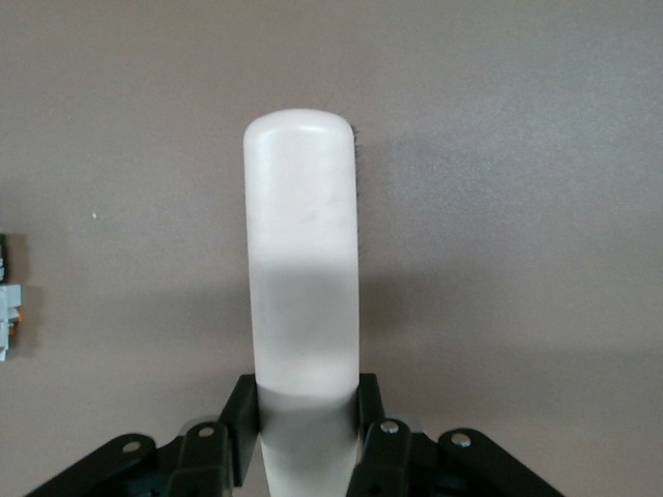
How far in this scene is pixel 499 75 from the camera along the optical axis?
0.625 ft

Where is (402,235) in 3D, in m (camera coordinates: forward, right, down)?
(0.204, 0.035, -0.007)

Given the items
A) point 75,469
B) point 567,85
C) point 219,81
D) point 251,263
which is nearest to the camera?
point 75,469

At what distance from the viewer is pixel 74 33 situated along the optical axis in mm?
233

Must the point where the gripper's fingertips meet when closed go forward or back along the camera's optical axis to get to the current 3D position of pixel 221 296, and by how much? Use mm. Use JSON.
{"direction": "forward", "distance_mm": 62}

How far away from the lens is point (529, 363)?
0.646 ft

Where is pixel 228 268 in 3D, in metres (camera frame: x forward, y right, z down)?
(0.224, -0.059, 0.010)

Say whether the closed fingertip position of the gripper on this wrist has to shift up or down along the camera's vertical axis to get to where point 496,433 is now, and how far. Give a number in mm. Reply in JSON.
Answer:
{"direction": "down", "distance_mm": 33}

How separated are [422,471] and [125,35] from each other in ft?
0.853

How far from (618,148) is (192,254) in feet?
0.729

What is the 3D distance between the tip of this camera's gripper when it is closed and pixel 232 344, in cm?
7.8

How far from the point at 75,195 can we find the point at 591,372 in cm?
29.9

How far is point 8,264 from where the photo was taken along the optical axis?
25.2 centimetres

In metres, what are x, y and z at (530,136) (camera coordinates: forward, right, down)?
(0.190, 0.094, -0.054)

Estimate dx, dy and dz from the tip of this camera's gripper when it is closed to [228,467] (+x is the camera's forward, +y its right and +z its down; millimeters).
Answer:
(-56, -18, -1)

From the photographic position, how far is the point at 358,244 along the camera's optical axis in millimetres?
209

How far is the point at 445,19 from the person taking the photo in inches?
7.62

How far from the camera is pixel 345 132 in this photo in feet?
0.437

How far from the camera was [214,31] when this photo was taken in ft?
0.709

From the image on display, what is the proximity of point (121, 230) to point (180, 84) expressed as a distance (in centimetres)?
9.1

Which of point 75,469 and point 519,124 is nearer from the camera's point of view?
point 75,469

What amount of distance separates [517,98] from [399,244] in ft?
0.293

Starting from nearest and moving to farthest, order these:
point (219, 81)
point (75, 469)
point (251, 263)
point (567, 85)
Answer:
point (75, 469)
point (251, 263)
point (567, 85)
point (219, 81)

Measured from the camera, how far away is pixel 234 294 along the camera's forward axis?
0.735 feet

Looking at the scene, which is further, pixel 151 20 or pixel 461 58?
pixel 151 20

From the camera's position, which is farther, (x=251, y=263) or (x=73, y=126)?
(x=73, y=126)

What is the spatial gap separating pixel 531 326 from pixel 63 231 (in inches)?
10.67
